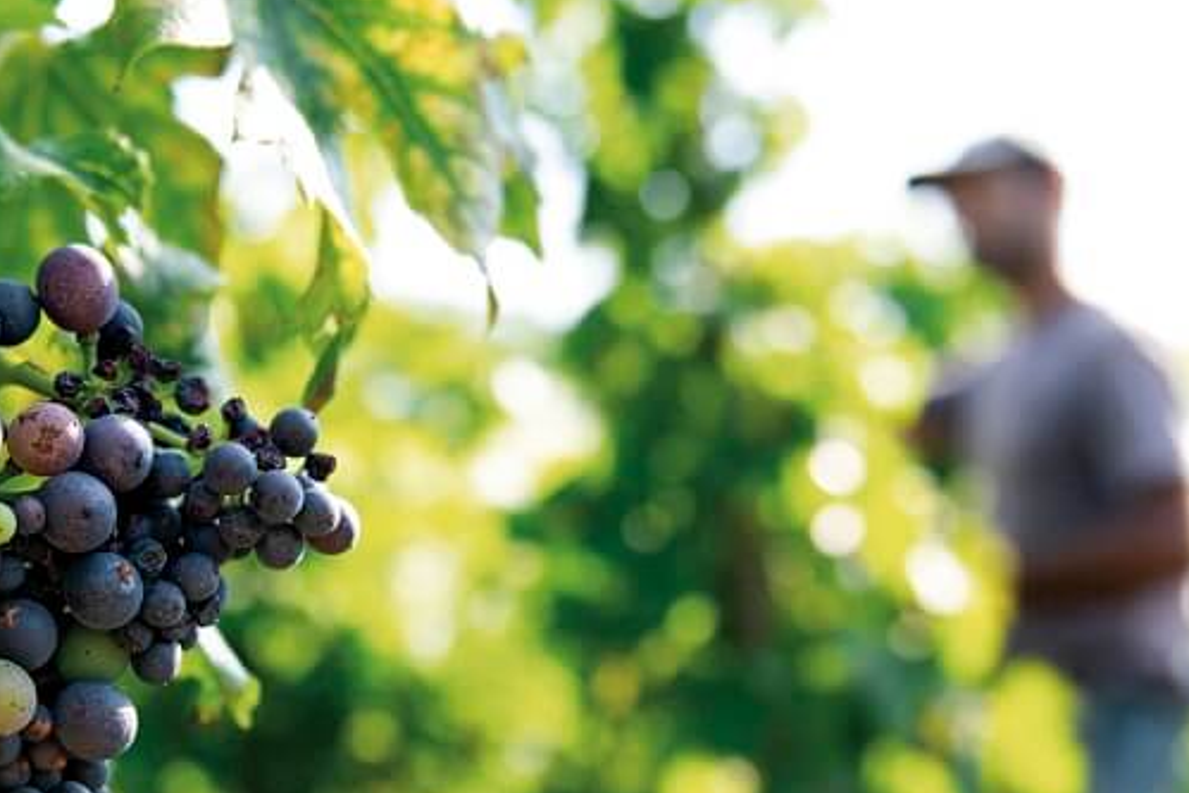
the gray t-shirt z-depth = 442 centimeters
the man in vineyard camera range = 437 centimeters
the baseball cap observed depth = 454 centimeters
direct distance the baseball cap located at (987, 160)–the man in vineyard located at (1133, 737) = 88 centimeters
